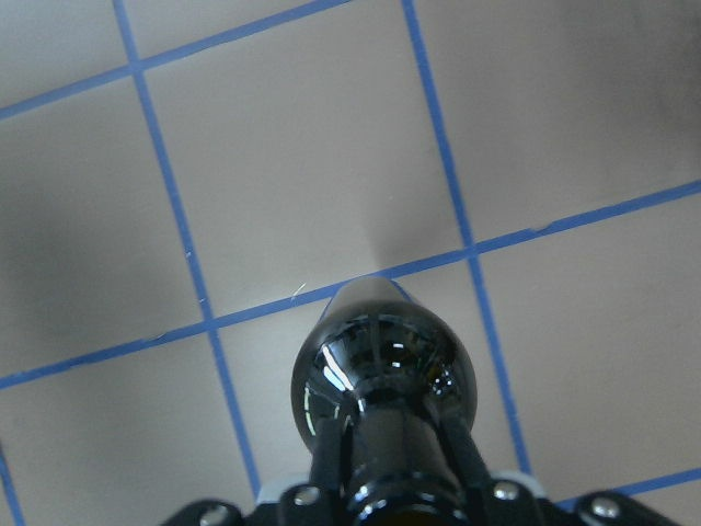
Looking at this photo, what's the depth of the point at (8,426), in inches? It's roughly 19.1in from the lens.
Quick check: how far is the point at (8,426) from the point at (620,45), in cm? It comes to 65.4cm.
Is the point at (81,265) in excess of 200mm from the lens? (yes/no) Yes
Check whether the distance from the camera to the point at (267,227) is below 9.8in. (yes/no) No
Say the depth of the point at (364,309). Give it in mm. The depth is 211mm.
